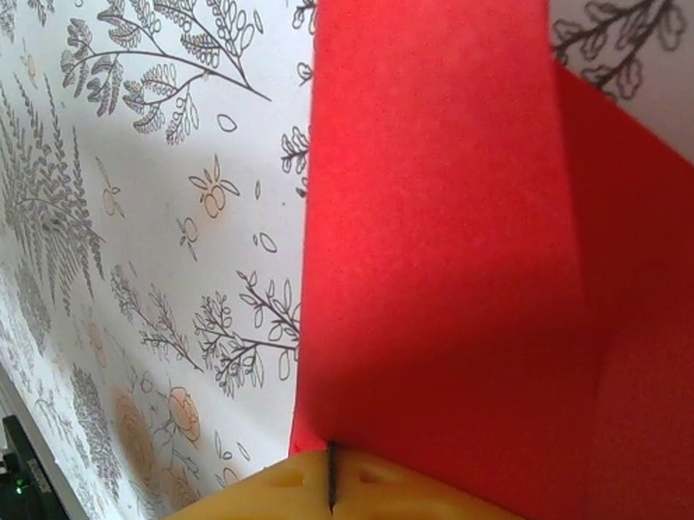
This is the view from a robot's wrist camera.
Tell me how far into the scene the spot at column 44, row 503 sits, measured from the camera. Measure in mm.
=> About 376 mm from the camera.
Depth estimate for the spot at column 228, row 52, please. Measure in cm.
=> I'd say 9.5 cm.
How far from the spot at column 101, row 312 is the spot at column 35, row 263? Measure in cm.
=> They're about 9.4 cm apart.
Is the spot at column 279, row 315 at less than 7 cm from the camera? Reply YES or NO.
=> NO
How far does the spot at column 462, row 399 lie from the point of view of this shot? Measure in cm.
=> 6.9 cm, roughly.
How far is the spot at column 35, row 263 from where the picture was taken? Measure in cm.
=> 25.7 cm, roughly.
